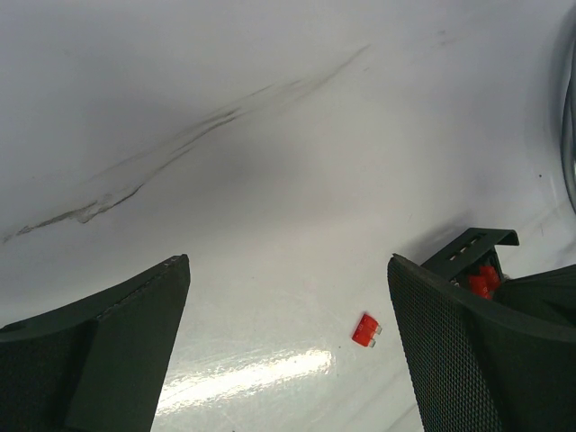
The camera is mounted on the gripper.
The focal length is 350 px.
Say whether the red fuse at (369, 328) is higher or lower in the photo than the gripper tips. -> Lower.
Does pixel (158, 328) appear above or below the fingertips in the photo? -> Below.
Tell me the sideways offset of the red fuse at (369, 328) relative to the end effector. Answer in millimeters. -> 60 millimeters right.
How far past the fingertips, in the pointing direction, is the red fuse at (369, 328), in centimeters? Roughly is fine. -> 1 centimeter.
